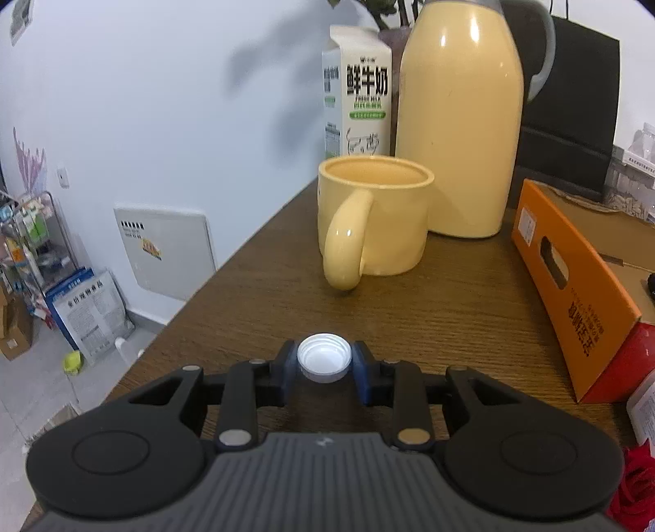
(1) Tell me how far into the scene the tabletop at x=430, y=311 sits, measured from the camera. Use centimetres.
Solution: 21.1 cm
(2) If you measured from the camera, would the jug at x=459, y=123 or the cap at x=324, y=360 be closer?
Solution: The cap
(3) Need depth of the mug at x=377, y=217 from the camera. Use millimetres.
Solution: 213 mm
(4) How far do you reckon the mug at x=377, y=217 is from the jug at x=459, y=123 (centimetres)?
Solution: 13.6 cm
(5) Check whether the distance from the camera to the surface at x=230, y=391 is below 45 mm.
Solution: No
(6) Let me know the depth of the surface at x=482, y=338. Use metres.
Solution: 0.186 m
